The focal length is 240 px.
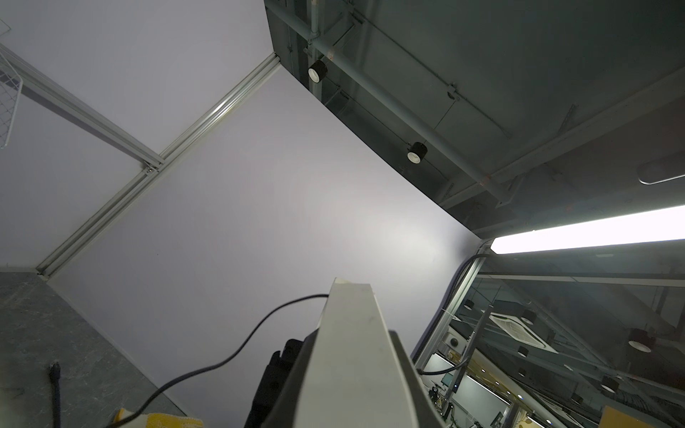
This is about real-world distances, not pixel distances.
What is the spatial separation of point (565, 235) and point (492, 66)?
7.553 feet

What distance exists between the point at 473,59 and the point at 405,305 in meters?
2.488

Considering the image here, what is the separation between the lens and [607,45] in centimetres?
162.8

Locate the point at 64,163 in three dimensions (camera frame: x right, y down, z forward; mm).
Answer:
(-667, -104, 568)

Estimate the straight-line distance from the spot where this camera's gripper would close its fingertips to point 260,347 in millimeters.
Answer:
778

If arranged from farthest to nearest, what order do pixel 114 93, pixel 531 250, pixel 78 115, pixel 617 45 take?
pixel 617 45 > pixel 531 250 > pixel 114 93 > pixel 78 115

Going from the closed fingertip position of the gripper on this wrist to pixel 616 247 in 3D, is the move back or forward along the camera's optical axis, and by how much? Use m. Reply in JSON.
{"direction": "forward", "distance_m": 0.376}

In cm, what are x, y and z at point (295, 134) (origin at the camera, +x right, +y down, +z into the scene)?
(-19.0, -26.4, 89.7)

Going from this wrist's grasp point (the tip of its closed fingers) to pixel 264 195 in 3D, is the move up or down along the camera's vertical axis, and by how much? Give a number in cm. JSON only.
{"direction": "up", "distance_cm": 10.1}

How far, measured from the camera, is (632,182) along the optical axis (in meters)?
2.137

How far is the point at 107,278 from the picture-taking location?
0.708m

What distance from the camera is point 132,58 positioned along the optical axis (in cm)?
53.5

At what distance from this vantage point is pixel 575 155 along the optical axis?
2.336m

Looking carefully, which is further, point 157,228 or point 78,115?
point 157,228

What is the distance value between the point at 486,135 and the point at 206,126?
9.783 feet

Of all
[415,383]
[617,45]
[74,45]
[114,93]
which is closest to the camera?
[415,383]

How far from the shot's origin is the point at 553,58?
6.193 feet

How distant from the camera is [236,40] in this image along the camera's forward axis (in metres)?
0.740

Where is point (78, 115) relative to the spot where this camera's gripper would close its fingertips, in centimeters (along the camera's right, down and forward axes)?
(-56.2, -23.9, 41.1)

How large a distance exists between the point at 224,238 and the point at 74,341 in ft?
1.252

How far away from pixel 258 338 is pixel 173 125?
2.198ft

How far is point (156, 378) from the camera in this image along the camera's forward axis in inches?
25.44

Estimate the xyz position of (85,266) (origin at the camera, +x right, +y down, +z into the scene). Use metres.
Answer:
(-0.767, 0.152, 0.705)

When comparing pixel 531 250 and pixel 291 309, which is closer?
pixel 531 250

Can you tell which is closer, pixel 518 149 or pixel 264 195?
pixel 264 195

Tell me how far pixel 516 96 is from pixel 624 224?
2.360 metres

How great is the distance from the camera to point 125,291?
2.321 ft
